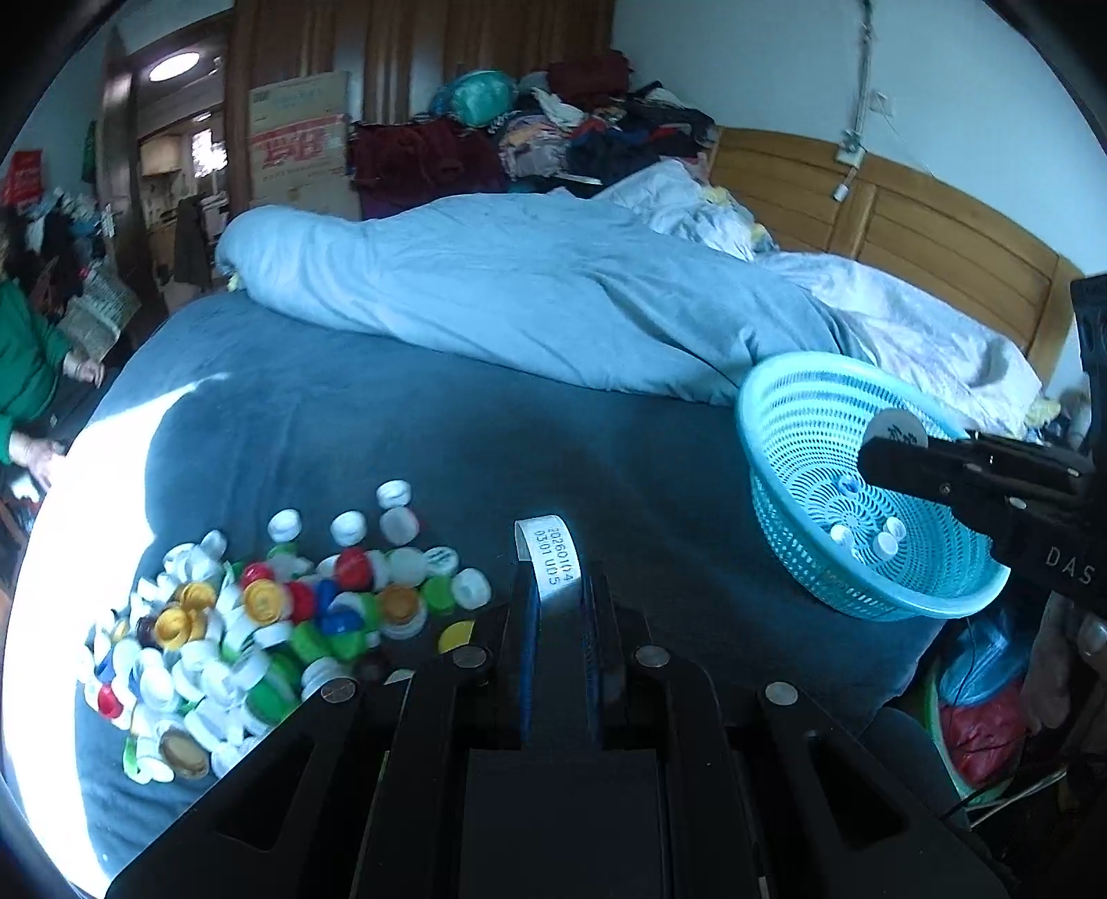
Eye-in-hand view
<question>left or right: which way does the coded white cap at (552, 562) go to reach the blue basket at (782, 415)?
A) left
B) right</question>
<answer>B)</answer>
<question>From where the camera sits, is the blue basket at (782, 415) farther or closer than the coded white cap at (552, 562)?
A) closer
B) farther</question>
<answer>B)</answer>
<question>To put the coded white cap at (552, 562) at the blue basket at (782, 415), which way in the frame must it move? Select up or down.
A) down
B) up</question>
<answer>B)</answer>
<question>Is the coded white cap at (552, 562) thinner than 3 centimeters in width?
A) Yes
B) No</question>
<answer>A)</answer>
